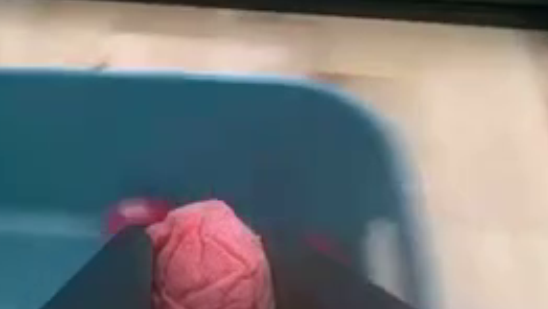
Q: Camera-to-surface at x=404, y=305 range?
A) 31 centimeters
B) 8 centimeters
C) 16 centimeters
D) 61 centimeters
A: B
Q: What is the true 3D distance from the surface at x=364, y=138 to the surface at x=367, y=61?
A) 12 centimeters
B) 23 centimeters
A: A
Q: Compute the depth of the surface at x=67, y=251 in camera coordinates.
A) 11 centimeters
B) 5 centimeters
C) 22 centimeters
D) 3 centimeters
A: C
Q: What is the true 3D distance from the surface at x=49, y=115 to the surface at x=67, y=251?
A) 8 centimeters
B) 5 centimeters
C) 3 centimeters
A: B
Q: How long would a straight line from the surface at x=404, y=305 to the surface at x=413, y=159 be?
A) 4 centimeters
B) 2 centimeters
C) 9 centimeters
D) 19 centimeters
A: D
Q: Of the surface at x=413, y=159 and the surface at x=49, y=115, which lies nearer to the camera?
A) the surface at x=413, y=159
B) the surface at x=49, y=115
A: B
